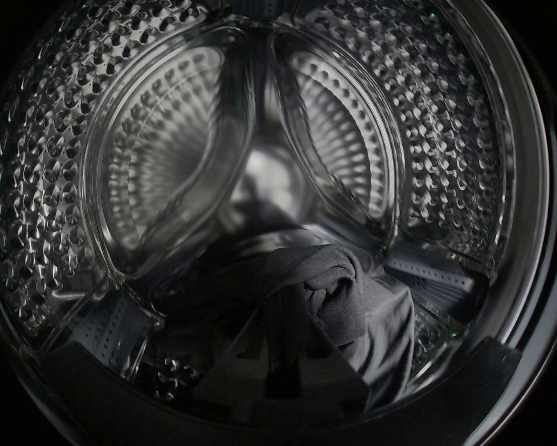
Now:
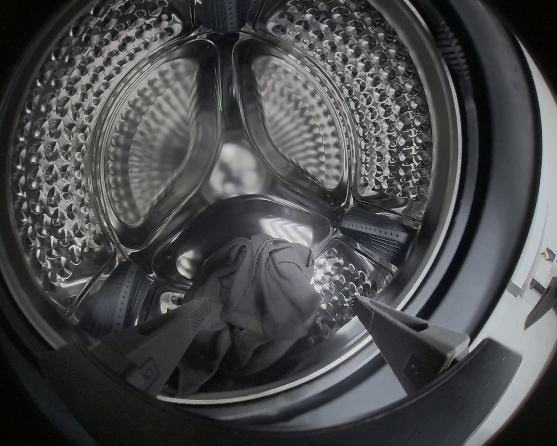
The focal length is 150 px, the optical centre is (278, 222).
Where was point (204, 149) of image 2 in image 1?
[226, 157]
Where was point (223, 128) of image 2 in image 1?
[252, 132]
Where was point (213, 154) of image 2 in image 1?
[237, 164]
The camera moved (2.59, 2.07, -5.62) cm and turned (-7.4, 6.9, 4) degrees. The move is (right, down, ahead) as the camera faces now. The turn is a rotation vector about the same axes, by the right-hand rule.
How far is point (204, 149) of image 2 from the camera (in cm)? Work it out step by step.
Same point in image 1: (226, 157)
Lens distortion: too large to triangulate
Depth by eye ≈ 18.1 cm
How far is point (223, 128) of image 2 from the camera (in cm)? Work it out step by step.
Same point in image 1: (252, 132)
Lens distortion: too large to triangulate
Depth by eye ≈ 17.7 cm
